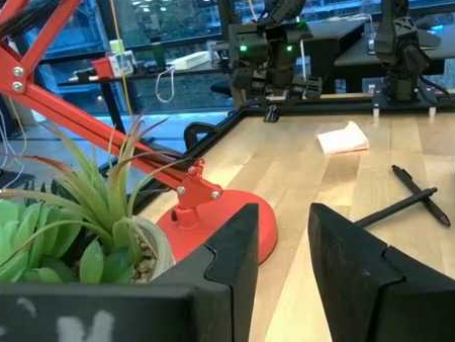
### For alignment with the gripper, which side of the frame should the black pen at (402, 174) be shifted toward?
left

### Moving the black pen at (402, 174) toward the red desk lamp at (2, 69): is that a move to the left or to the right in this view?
left

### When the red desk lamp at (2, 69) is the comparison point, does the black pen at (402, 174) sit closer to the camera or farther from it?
farther

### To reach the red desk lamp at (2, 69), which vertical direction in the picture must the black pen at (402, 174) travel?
up

